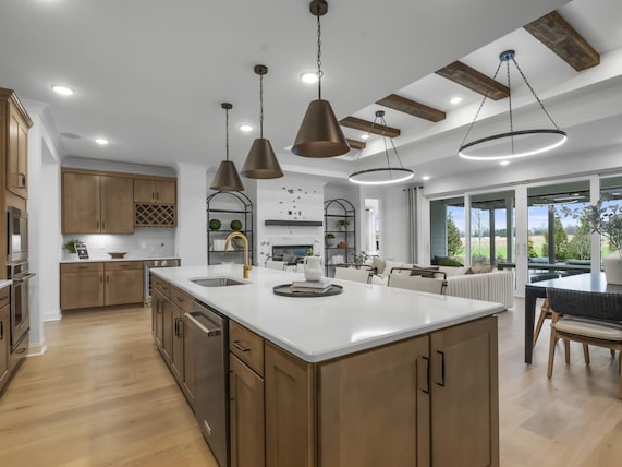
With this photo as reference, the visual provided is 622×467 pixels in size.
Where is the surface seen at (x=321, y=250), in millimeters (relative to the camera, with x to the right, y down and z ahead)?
(257, 397, 7772)

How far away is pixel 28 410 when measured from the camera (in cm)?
234

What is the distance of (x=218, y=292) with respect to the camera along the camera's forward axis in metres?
2.05

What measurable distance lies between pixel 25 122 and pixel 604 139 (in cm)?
692

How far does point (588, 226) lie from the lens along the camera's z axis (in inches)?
127

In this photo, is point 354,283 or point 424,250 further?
point 424,250

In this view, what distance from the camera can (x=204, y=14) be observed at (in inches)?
83.7

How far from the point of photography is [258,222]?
690cm

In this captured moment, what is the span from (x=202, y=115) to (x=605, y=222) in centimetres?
425

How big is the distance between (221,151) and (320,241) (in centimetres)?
331

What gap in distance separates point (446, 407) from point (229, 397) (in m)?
0.94

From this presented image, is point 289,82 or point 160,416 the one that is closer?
point 160,416

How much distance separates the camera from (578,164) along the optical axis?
17.8 feet

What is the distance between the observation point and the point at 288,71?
2.86m

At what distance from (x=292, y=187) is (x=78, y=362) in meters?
5.04

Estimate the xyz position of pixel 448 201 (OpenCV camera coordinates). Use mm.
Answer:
(3371, -788, 8124)

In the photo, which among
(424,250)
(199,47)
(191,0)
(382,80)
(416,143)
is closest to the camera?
(191,0)

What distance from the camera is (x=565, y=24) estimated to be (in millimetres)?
2667

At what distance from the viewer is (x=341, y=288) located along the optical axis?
2.21 meters

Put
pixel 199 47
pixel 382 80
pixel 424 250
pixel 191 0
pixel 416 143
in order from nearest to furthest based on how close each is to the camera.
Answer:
pixel 191 0 → pixel 199 47 → pixel 382 80 → pixel 416 143 → pixel 424 250

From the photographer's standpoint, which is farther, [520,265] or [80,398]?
[520,265]

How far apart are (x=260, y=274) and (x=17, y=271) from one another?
211cm

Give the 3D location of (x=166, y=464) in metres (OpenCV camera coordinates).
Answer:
(-0.77, 1.23, 1.78)
